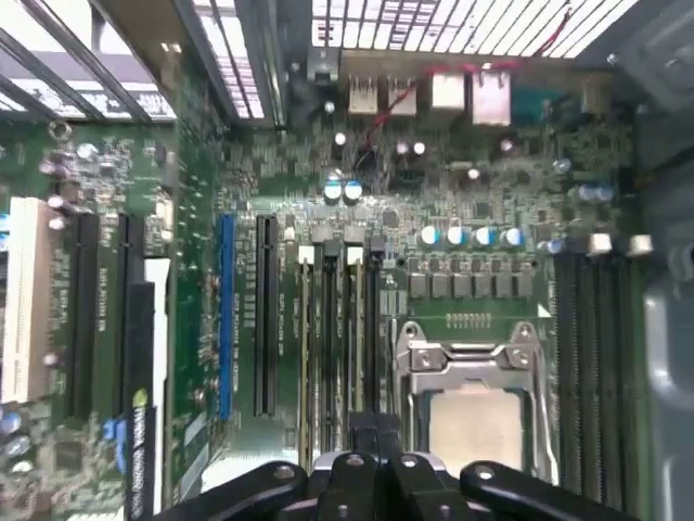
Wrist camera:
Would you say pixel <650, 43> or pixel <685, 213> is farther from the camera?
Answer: pixel <685, 213>
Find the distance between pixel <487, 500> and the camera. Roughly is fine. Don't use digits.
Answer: ten centimetres
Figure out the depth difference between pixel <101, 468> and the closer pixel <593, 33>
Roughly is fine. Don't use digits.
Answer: three centimetres
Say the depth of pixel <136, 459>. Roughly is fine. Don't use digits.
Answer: thirteen centimetres
